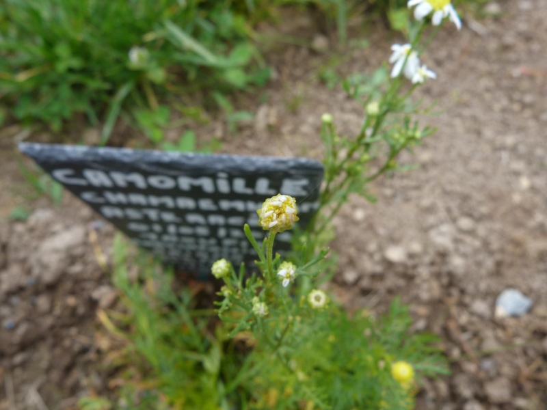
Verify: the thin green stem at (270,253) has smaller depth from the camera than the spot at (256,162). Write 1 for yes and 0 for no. 1
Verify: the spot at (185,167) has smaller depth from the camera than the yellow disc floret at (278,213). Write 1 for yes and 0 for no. 0
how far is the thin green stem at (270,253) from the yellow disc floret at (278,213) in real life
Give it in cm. 1.1
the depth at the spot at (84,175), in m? 0.212
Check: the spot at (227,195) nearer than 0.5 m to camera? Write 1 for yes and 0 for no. 1
